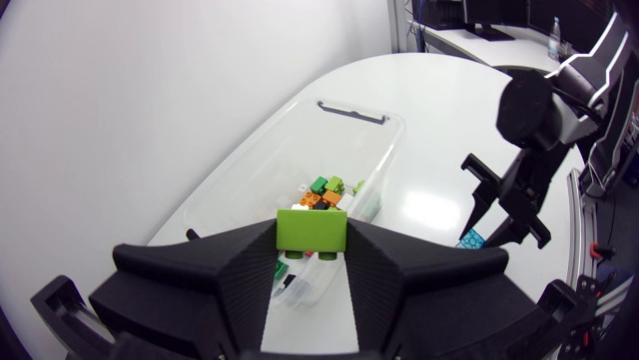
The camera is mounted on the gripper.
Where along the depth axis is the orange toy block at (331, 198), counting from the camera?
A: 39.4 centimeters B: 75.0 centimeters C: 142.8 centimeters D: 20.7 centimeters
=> A
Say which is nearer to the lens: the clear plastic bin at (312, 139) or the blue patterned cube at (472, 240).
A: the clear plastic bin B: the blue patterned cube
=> B
